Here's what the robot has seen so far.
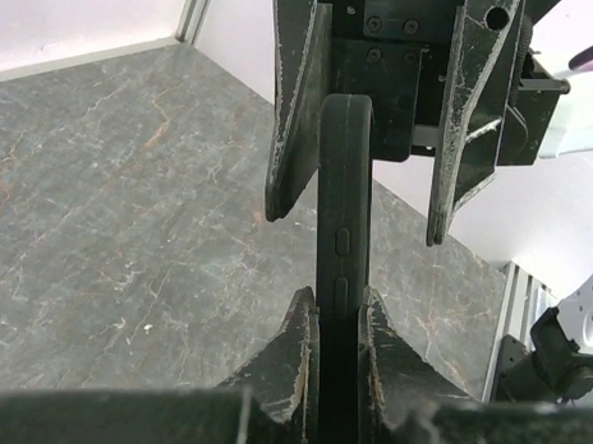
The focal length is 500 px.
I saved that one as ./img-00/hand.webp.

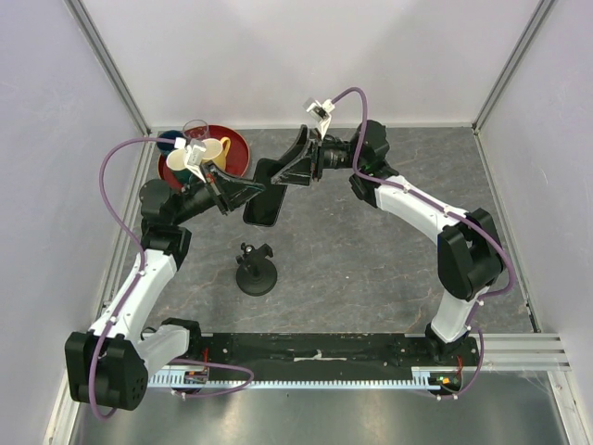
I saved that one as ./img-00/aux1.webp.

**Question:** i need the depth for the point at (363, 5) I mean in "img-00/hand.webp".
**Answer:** Approx. 203 mm.

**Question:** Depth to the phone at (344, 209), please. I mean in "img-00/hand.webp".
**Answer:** Approx. 120 mm.

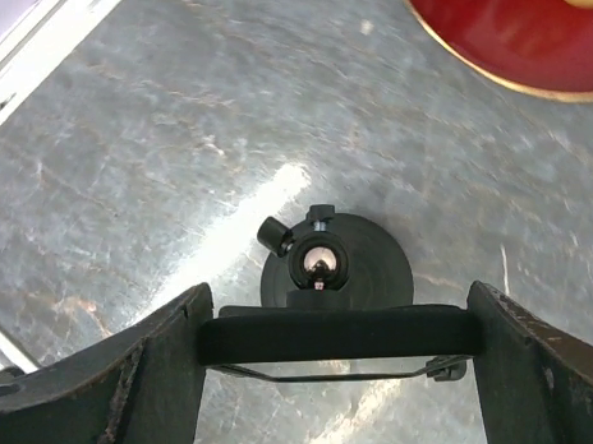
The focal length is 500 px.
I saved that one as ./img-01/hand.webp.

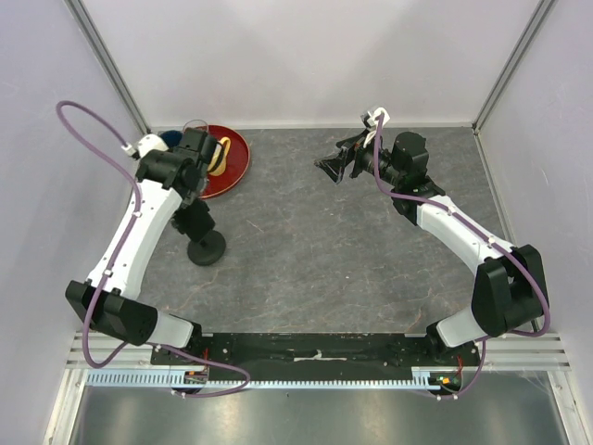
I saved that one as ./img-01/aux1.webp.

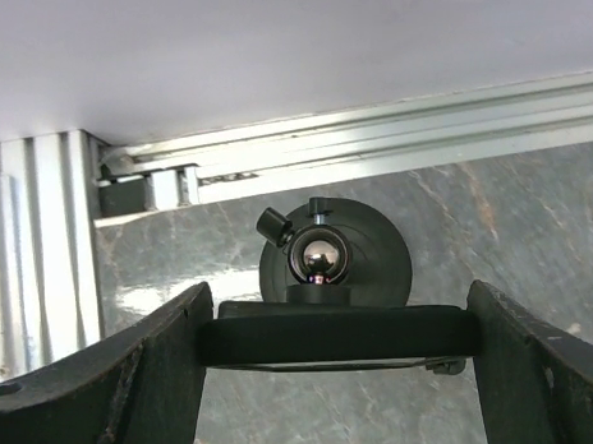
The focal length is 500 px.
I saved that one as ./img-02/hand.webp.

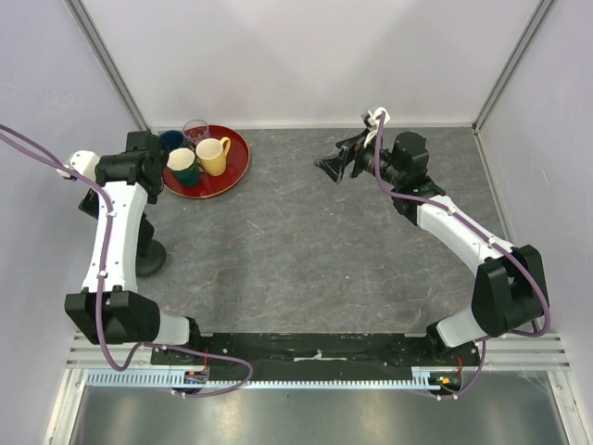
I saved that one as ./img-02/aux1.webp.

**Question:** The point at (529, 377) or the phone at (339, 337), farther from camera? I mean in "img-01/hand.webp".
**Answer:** The phone at (339, 337).

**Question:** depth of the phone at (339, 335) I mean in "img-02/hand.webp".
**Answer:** Approx. 130 mm.

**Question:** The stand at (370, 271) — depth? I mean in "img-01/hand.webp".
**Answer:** Approx. 354 mm.

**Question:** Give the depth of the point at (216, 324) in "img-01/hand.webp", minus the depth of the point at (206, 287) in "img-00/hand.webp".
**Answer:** -412 mm.

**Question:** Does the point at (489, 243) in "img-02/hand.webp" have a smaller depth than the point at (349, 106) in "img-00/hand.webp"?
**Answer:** No.

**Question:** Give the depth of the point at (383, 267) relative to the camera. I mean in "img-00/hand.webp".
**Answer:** Approx. 702 mm.

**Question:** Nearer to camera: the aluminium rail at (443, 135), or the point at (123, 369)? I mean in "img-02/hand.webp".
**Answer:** The point at (123, 369).

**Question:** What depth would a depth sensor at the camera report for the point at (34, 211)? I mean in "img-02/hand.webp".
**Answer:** Approx. 441 mm.

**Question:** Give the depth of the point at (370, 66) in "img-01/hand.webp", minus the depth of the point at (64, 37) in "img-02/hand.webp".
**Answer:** 73 mm.

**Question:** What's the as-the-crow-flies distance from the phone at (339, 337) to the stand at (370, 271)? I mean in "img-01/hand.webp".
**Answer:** Approx. 228 mm.

